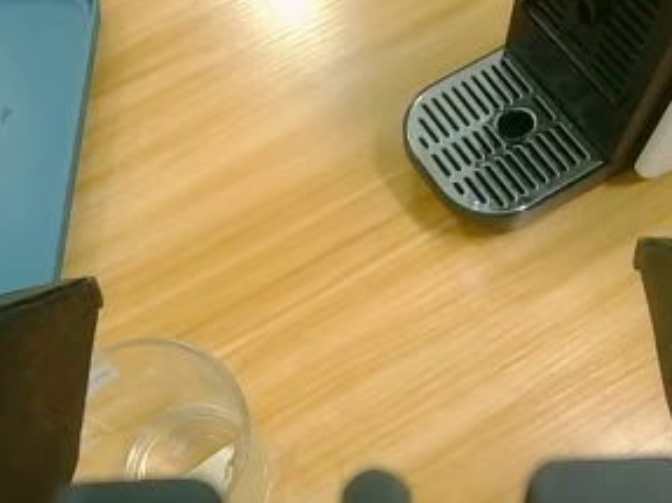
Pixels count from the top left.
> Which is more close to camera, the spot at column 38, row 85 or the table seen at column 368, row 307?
the table seen at column 368, row 307
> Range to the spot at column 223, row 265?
0.350 metres
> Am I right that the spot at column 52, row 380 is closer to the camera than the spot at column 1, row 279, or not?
yes
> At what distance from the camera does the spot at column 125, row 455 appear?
0.308 metres
